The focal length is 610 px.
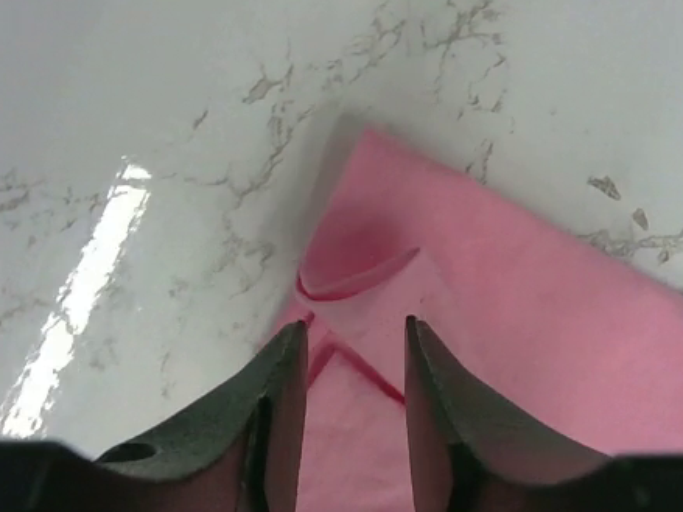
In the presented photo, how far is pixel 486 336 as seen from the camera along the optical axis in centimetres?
21.2

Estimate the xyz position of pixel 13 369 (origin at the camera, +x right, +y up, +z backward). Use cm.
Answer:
(-10.3, -3.6, -19.2)

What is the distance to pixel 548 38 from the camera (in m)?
0.216

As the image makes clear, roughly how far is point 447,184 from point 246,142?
2.69 inches

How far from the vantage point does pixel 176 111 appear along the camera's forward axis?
0.637ft

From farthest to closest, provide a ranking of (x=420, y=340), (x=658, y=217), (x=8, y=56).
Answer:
(x=658, y=217)
(x=8, y=56)
(x=420, y=340)

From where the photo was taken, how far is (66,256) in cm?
19.2

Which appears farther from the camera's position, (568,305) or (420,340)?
(568,305)

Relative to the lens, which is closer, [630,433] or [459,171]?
[459,171]

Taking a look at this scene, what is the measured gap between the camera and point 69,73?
0.187 metres

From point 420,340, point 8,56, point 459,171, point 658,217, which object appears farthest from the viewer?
point 658,217

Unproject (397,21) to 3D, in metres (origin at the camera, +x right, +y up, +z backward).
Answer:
(0.019, 0.079, -0.205)

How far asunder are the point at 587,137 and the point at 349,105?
0.091 metres

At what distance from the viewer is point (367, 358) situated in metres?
0.197

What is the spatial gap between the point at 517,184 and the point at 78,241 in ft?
0.492

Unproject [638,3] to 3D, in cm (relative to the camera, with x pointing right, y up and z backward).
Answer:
(11.0, 9.4, -22.2)

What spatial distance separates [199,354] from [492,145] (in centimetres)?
12.4

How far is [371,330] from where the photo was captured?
19.5 centimetres

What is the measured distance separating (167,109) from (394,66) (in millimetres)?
76

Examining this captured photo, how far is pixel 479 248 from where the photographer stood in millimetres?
210

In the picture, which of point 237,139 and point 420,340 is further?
point 237,139

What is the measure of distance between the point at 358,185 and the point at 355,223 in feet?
0.041

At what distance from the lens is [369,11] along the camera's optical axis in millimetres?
203
